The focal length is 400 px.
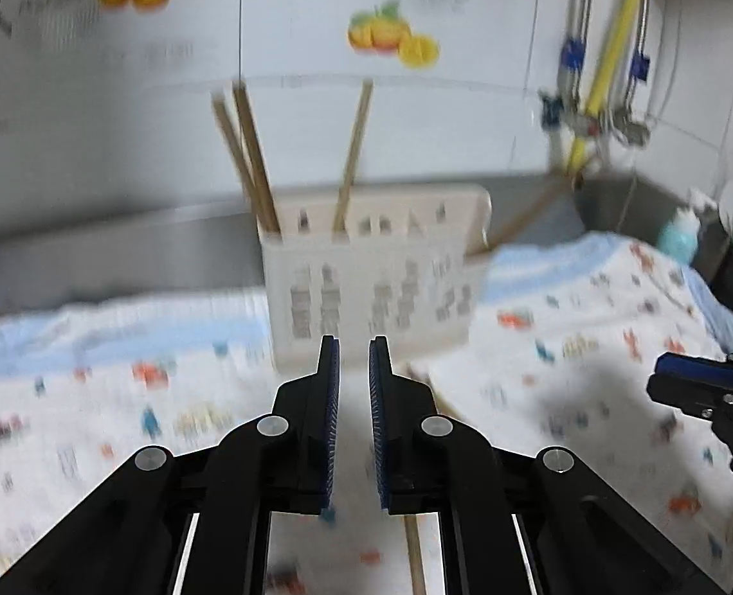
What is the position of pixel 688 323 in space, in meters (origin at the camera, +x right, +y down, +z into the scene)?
(0.459, 0.055, 0.428)

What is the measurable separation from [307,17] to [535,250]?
433 millimetres

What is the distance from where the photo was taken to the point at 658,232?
53.2 cm

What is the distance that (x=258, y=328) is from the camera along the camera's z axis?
38.3 cm

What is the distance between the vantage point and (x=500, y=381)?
355 millimetres

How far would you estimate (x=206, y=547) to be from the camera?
5.1 cm

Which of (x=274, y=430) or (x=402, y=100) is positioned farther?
(x=402, y=100)

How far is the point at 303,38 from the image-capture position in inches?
11.53

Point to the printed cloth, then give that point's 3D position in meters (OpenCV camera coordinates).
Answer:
(105,412), at (-0.222, 0.107, 0.279)

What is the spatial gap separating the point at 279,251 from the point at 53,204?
254 mm

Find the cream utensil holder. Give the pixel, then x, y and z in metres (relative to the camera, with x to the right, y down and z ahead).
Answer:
(375, 277), at (0.007, -0.015, 0.291)

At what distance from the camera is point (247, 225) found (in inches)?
14.11

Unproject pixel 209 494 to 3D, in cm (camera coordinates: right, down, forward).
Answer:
(-2.8, 3.7, 6.2)

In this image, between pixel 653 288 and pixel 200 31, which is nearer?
pixel 200 31

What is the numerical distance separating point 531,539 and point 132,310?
14.98 inches

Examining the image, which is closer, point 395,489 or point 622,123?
point 395,489

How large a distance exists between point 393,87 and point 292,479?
374 millimetres

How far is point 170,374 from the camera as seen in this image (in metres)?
0.326

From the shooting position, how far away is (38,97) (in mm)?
224
